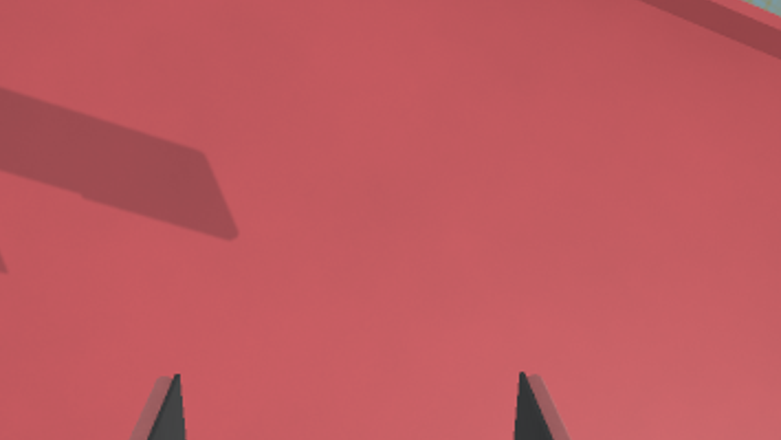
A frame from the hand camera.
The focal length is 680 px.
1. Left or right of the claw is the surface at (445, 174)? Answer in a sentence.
Relative to my fingers, the surface at (445, 174) is on my right.
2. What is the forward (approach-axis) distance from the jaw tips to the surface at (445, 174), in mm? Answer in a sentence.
Along the gripper's pointing direction, the surface at (445, 174) lies ahead of the fingertips by 69 mm.
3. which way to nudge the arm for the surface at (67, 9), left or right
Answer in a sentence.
In the photo, the surface at (67, 9) is found to the left of the gripper.
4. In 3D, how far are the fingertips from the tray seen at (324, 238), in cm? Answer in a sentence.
Measured at the fingertips, my distance to the tray seen at (324, 238) is 5.8 cm.
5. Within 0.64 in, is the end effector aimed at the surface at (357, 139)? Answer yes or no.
No.
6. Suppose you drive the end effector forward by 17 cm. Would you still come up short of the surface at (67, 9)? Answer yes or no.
No.
